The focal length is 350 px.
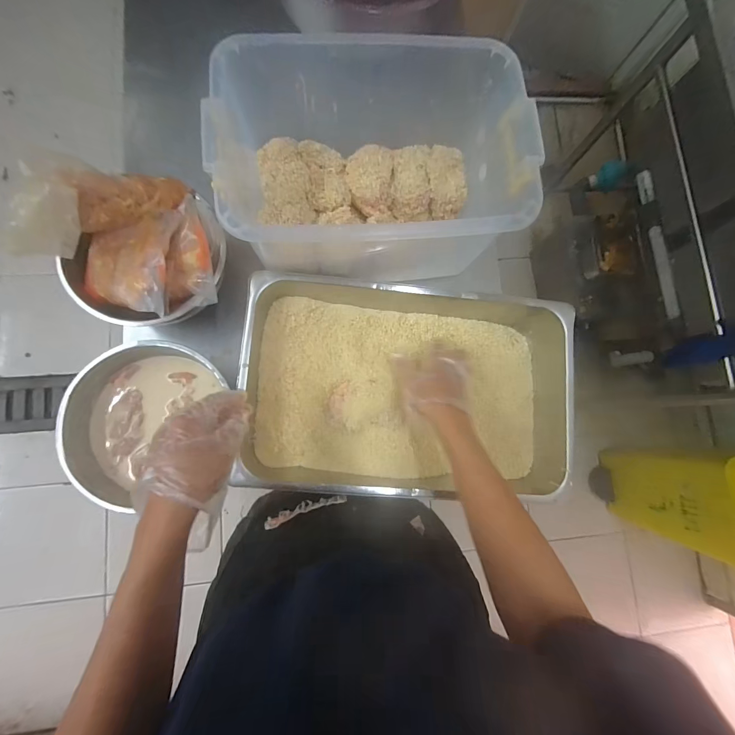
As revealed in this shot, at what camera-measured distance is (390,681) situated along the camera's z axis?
32.7cm

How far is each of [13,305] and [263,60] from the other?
1578 millimetres

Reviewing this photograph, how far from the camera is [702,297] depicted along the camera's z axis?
88.9 cm

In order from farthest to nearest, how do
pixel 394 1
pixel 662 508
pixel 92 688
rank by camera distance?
pixel 662 508
pixel 394 1
pixel 92 688

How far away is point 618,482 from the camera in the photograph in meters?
1.415

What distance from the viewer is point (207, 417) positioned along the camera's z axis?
38.4 cm

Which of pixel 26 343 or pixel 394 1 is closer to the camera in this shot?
pixel 394 1

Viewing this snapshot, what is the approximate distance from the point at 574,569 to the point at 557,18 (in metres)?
2.443

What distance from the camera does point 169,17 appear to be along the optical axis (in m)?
0.740

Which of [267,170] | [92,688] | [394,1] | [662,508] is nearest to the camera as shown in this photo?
[92,688]

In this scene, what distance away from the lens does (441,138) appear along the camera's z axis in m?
0.603

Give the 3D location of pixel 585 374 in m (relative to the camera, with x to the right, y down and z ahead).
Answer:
(0.940, 0.031, 1.530)

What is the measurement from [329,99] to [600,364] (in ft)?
4.727

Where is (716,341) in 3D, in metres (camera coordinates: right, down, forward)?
(0.823, -0.060, 0.837)

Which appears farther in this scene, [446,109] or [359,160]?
[359,160]

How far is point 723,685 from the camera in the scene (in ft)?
4.504

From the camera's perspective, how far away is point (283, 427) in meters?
0.585

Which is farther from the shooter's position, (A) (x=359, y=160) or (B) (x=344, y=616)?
(A) (x=359, y=160)

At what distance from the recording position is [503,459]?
0.628 meters

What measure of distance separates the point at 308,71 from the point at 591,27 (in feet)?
5.992

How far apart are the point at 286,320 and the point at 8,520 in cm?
158.6

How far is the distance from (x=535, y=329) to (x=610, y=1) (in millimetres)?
1800

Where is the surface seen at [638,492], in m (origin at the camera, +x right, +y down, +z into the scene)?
(1.007, 0.466, 1.320)
